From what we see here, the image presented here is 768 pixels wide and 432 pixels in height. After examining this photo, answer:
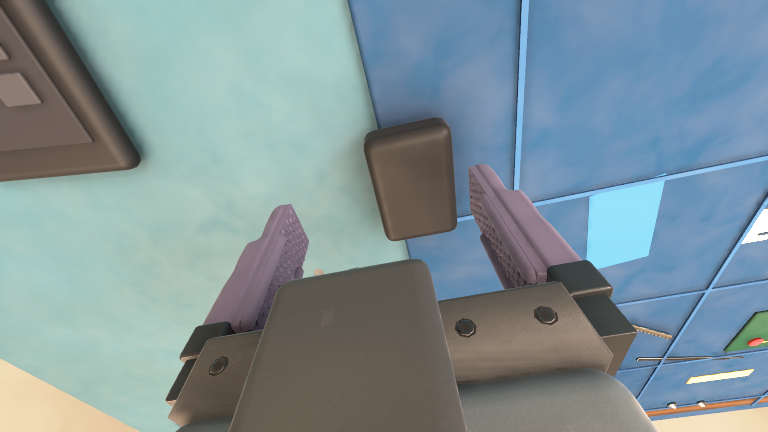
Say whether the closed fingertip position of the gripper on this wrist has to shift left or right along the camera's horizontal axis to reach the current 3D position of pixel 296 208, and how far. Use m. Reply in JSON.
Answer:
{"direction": "left", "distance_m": 0.077}

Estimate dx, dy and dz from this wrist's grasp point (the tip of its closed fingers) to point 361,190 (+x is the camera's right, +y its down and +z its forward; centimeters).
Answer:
(-1.9, -1.7, 8.6)

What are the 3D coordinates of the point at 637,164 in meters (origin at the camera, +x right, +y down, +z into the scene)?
(0.205, -0.042, 0.230)

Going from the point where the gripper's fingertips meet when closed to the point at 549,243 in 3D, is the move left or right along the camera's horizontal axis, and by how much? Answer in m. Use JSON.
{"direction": "right", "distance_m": 0.054}

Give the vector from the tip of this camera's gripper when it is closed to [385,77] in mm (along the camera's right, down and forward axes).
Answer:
(2, -86, 29)

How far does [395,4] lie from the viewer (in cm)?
16.5

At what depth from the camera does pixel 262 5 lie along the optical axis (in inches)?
6.68

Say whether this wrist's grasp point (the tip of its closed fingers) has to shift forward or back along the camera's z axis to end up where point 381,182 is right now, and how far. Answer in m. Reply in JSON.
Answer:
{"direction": "forward", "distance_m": 0.042}

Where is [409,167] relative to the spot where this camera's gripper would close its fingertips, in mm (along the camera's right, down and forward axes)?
(18, -28, 36)

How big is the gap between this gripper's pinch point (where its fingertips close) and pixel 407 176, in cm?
4.9

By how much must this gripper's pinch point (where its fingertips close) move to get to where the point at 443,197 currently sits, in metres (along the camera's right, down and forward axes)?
(0.044, -0.008, 0.050)

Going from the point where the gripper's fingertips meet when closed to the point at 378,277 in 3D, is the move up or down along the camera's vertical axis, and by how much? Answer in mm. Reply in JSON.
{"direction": "down", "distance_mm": 17}

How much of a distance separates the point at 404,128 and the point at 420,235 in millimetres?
85

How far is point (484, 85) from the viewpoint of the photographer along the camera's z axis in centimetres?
19.2

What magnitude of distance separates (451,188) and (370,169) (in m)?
0.060

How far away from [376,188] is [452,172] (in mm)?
55

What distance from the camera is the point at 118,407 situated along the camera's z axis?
1.492ft

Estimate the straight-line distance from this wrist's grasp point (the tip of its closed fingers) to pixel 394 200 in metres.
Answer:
0.051

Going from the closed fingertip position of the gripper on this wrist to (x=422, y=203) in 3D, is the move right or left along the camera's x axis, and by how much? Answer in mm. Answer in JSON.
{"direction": "right", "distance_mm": 29}

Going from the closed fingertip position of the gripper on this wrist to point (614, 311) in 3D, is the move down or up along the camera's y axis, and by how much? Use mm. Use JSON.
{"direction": "down", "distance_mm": 29}
